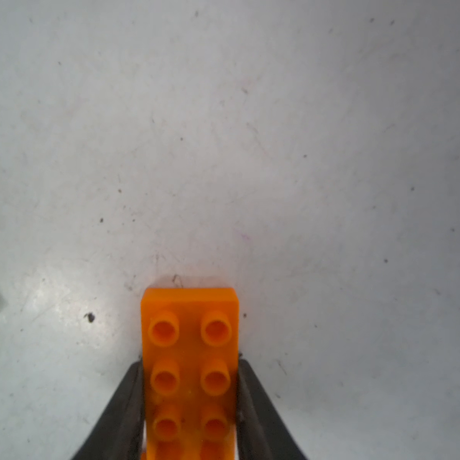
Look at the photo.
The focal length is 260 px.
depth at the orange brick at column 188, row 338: 8.2 cm
